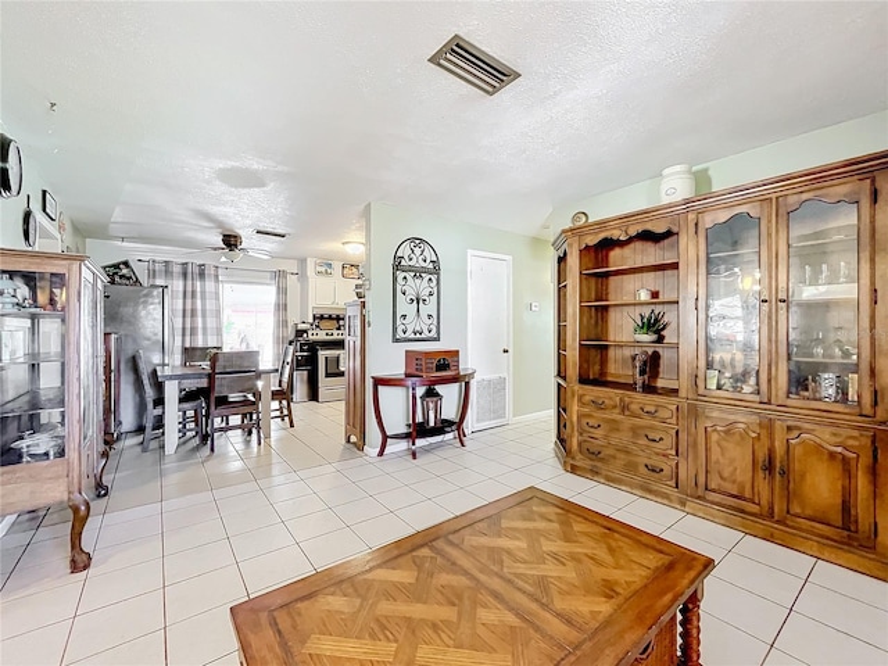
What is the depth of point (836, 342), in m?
2.307
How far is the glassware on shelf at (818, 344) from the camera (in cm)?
236.7
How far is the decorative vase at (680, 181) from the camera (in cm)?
295.5
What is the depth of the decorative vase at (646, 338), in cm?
325.1
